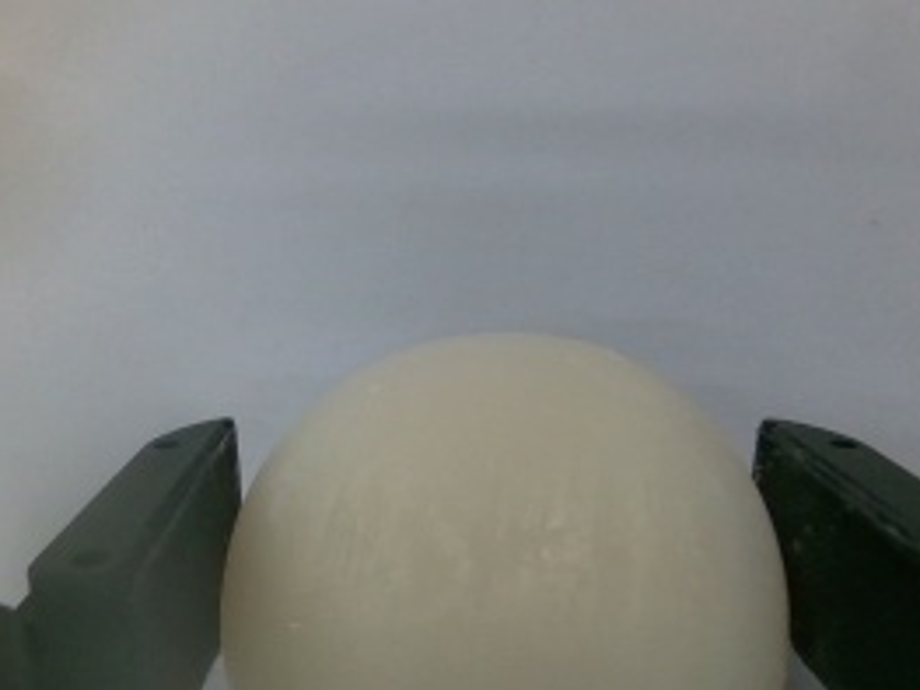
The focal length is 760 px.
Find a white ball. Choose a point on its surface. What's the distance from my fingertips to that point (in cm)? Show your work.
Where the fingertips would meet: at (485, 464), depth: about 11.2 cm
White ball: at (505, 604), depth: about 6.9 cm
Ahead = object depth - fingertip depth = 6.9 - 11.2 = -4.3 cm
Right of the fingertips: about -0.2 cm
Down from the fingertips: about 1.0 cm
Distance = sqrt(ahead^2 + right^2 + down^2) = sqrt((-4.3)^2 + (-0.2)^2 + 1.0^2) = 4.4 cm
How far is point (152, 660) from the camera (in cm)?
6.9
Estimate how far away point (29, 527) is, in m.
0.14
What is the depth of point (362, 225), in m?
0.15
